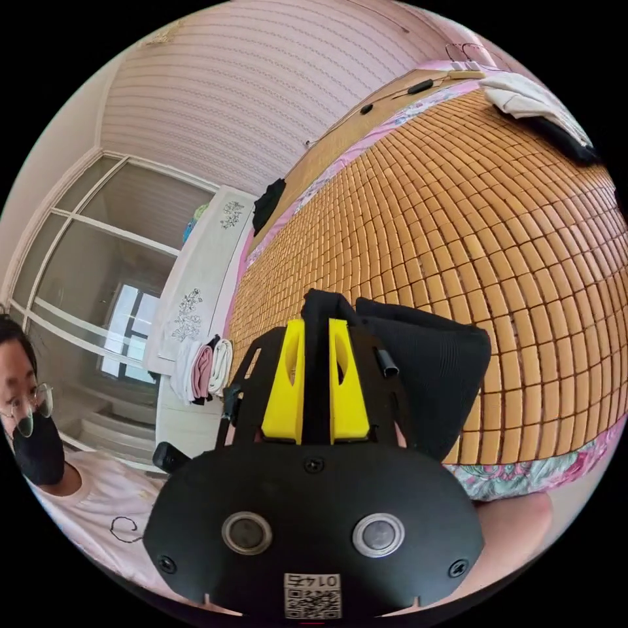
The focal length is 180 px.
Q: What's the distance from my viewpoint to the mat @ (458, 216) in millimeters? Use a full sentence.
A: The mat @ (458, 216) is at a depth of 198 millimetres.
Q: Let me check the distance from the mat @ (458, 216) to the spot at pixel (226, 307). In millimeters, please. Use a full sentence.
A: The distance of the mat @ (458, 216) from the spot at pixel (226, 307) is about 1365 millimetres.
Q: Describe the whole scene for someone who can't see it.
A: A black gripper with yellow jaws holds dark fabric over a bed covered with a tan tiled mat, in a room with pale patterned wallpaper. To the left are a white piece of furniture with a floral design, some folded cloths and large glass panels. A person wearing glasses, a black face mask and a white top is partly visible at the left edge.
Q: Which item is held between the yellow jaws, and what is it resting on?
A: A black piece of fabric is between the yellow jaws, resting on the tan tiled mat.
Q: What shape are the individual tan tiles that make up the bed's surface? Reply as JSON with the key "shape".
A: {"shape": "rectangular"}
